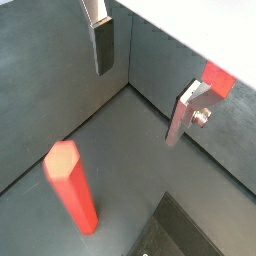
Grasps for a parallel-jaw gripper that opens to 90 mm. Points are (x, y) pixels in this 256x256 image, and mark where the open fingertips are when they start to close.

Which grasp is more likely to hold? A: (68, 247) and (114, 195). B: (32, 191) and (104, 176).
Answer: B

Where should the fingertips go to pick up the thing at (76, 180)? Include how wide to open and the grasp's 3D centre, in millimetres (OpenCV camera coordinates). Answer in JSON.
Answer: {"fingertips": [[47, 200], [91, 159]], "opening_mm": 55, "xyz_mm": [-59, 41, 171]}

